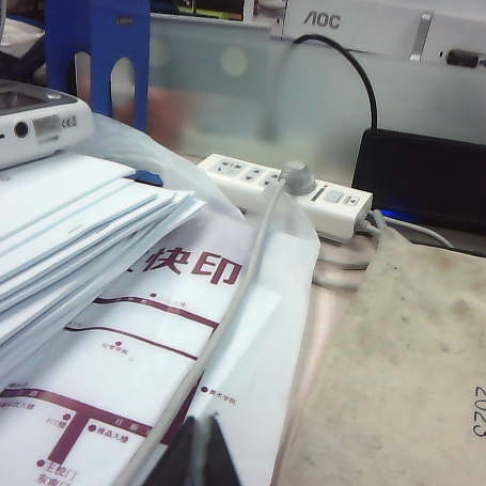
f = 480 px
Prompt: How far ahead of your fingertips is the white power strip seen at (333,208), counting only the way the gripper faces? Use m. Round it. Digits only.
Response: 0.36

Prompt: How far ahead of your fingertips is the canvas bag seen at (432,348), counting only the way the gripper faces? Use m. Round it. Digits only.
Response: 0.20

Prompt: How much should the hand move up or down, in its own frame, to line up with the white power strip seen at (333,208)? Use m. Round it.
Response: 0.13 down

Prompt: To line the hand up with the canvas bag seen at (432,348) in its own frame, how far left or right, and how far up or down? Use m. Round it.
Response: 0.14 right and 0.16 down

